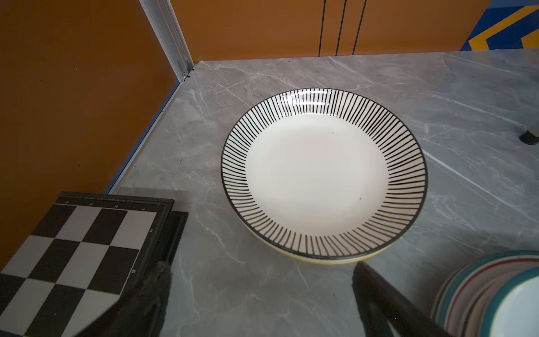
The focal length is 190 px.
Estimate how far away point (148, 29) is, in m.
0.387
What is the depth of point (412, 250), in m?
0.184
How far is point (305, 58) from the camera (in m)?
0.410
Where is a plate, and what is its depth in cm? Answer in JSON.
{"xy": [324, 170], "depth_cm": 22.2}
